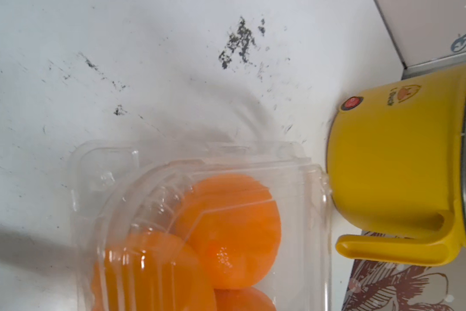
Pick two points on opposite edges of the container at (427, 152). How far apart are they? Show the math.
Actual size ≈ 15.5 cm
Edges: (406, 79), (459, 250)
Size in pixels = sqrt((459 - 406)^2 + (250 - 79)^2) = 179 px
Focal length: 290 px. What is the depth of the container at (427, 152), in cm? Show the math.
Depth = focal length * actual size / size in pixels = 290 * 15.5 / 179 = 25.1 cm
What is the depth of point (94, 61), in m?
0.172
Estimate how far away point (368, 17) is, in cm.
37.7
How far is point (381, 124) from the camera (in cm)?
27.7
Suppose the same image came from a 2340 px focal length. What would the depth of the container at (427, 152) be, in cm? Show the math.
Depth = focal length * actual size / size in pixels = 2340 * 15.5 / 179 = 202.6 cm
